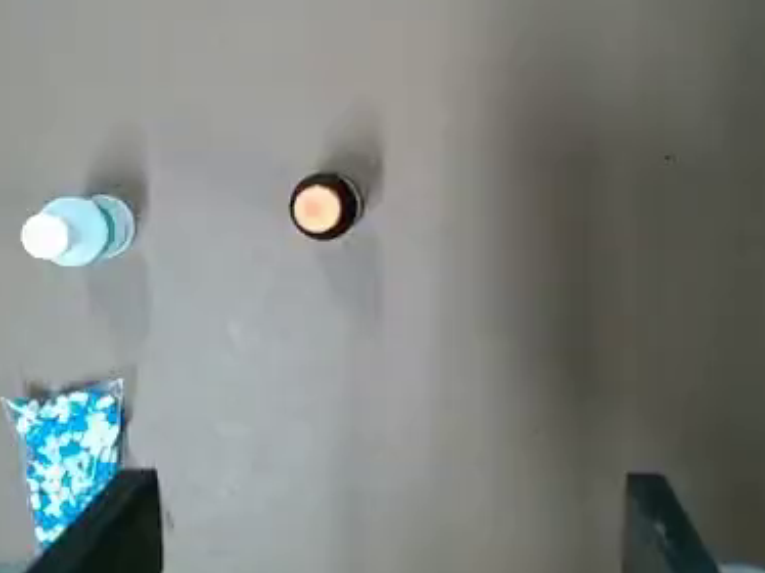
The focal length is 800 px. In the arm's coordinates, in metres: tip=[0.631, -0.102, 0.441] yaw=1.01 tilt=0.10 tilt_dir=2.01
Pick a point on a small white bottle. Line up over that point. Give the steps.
Small white bottle: at (74, 232)
Spot straight below the gripper: (405, 272)
Error right in the image ≈ -0.210 m
Error up in the image ≈ 0.036 m
Image right, in the arm's axes = (cos(yaw), sin(yaw)) = (cos(1.01), sin(1.01)) = (0.532, 0.847)
Image up, in the arm's axes = (-sin(yaw), cos(yaw)) = (-0.847, 0.532)
Move = error right * image right + error up * image up = -0.210 * (0.532, 0.847) + 0.036 * (-0.847, 0.532) = (-0.142, -0.159) m
Target = tip + move = (0.631, -0.102) + (-0.142, -0.159) = (0.489, -0.261) m
Length of the move = sqrt((-0.142)^2 + (-0.159)^2) = 0.213 m
Lined up before the move (within 0.02 m)? 0.213 >= 0.02, so no
